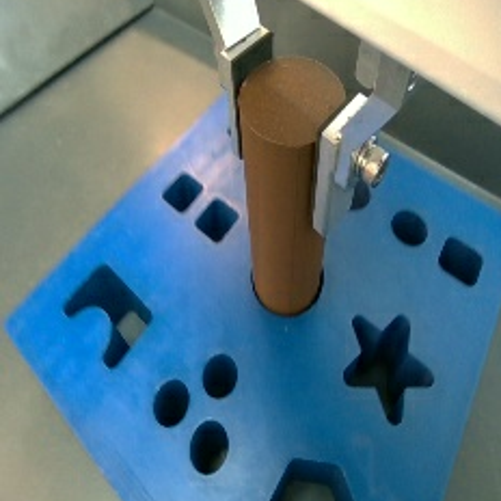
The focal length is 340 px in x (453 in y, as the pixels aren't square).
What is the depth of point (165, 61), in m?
0.398
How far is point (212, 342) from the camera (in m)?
0.184
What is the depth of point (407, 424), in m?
0.162
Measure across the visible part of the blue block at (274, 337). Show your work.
Real size ≈ 24.3 cm
Edges: (53, 272), (471, 396)
Size in the image = √((471 - 53)² + (396 - 272)²) = 436 px
